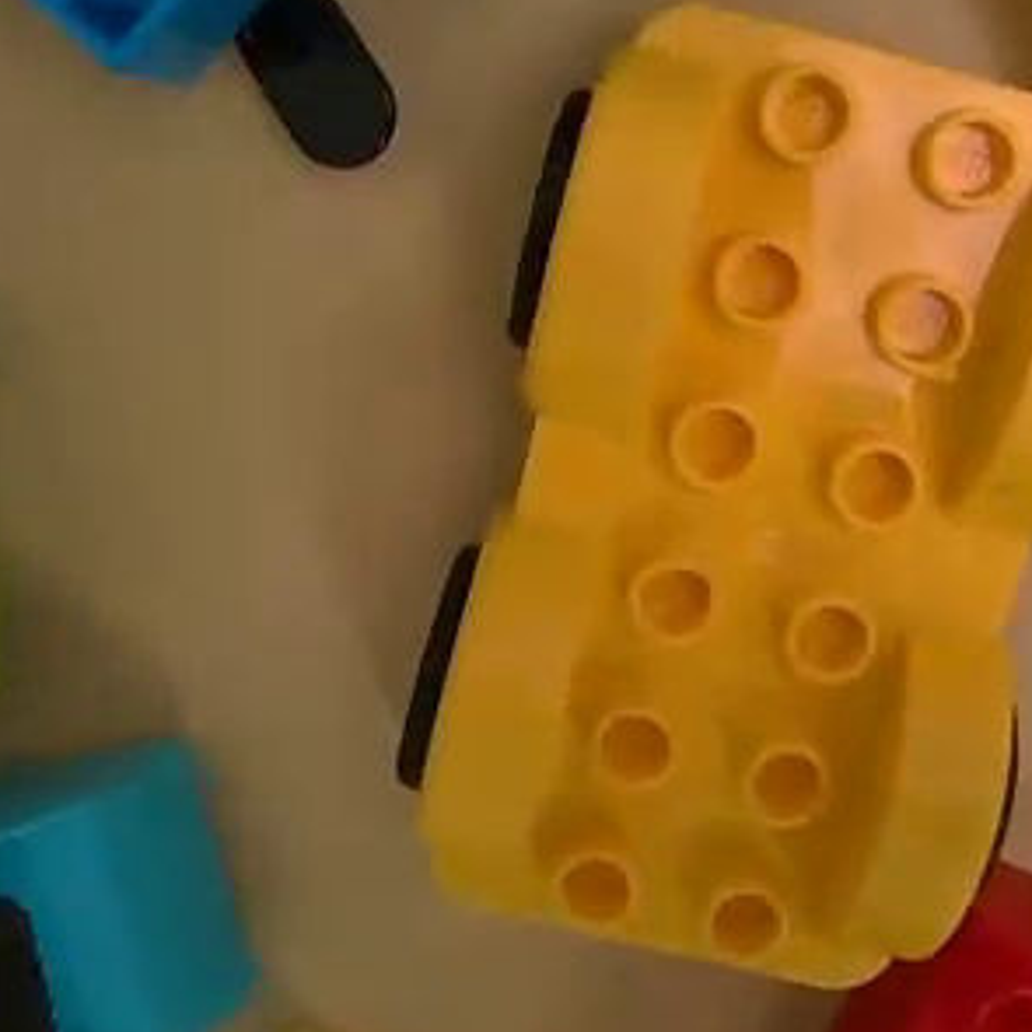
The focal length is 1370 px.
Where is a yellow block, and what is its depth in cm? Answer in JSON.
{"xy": [851, 309], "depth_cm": 13.2}
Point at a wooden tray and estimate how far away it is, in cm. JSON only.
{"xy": [222, 439], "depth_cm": 15.8}
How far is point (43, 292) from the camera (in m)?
0.15
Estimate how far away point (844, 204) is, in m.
0.13
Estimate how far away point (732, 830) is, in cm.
14.1
